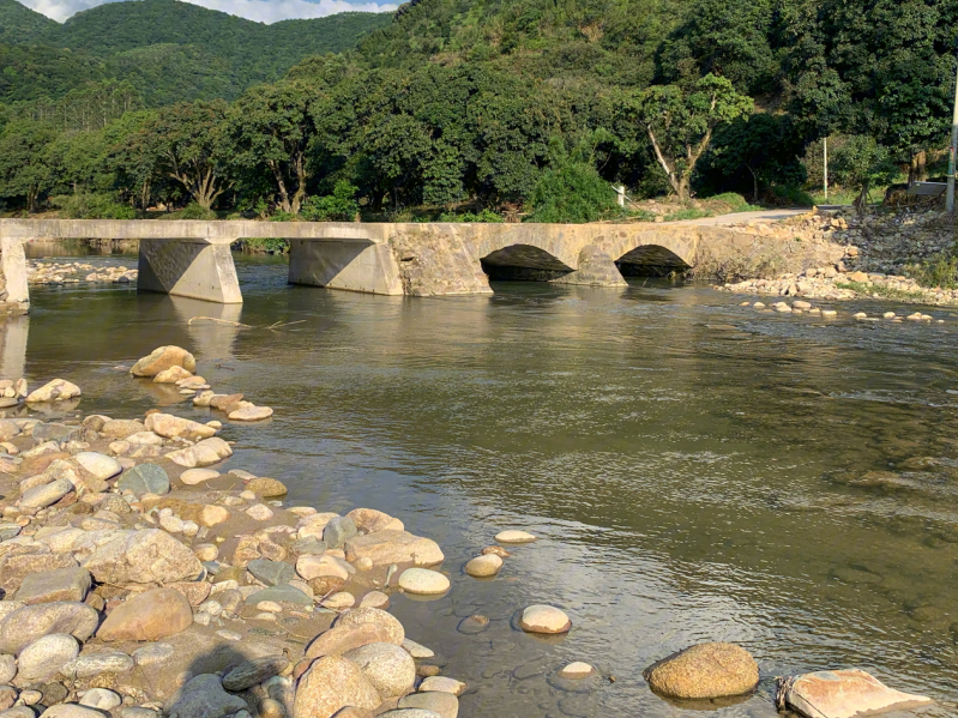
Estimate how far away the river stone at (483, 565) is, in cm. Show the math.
Opposite edges: (464, 568), (502, 561)
Real span: about 38.3 cm
Span in the image = sqrt((502 - 464)^2 + (568 - 561)^2) = 39 px
Focal length: about 790 px
Depth = focal length * real span / span in the image = 790 * 38.3 / 39 = 775.8 cm
